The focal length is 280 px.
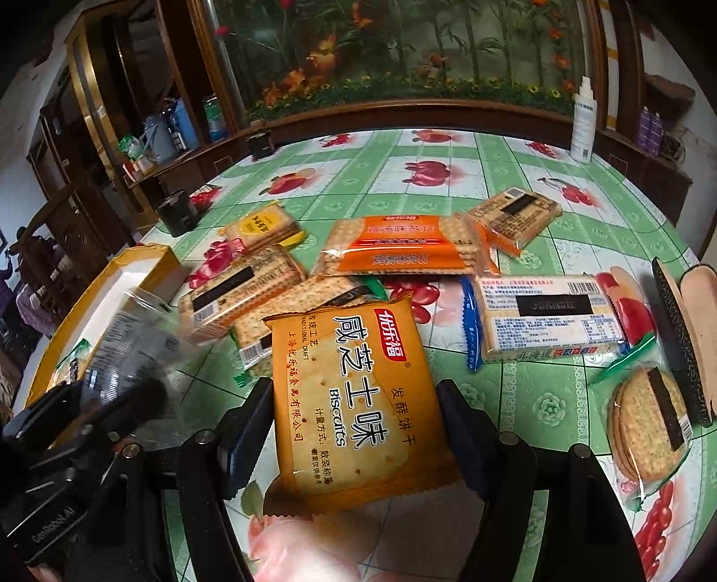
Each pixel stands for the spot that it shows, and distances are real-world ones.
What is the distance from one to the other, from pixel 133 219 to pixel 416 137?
241.4cm

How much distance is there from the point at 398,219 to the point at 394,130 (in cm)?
41.1

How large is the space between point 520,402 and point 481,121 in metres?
1.179

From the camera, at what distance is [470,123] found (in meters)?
0.873

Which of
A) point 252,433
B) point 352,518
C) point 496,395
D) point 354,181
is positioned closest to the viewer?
point 252,433

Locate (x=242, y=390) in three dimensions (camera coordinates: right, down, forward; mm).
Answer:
(-73, 53, 163)

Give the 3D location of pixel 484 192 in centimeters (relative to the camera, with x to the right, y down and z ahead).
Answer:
(14.9, -13.3, 26.9)

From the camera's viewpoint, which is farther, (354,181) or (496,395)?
(354,181)

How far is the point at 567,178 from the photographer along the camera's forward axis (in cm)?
27.9

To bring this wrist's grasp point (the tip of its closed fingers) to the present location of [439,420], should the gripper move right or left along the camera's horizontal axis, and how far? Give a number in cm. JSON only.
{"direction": "right", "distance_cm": 3.2}

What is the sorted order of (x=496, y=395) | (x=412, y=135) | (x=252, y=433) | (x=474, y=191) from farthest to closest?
(x=412, y=135) → (x=474, y=191) → (x=496, y=395) → (x=252, y=433)

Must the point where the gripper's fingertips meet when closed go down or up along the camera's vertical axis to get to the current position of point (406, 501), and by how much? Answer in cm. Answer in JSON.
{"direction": "down", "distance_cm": 5.6}

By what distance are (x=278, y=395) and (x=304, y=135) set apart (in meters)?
1.330

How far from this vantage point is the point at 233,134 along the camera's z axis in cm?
115.0

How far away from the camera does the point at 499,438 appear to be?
0.232ft

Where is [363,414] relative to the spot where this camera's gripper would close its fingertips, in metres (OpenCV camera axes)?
(0.002, 0.004, -0.029)

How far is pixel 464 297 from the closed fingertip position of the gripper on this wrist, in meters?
0.092

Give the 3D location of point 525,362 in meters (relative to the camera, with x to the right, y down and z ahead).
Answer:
(0.103, 0.032, 0.139)

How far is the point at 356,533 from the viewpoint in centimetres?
9.9

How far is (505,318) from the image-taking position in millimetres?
138

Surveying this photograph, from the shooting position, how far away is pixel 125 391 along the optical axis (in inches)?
3.53

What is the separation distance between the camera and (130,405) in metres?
0.089

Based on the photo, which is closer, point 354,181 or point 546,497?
point 546,497

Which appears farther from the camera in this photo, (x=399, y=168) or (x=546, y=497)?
(x=399, y=168)

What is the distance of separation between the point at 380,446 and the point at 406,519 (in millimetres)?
51

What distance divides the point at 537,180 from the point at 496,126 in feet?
2.906

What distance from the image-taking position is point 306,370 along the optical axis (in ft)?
0.370
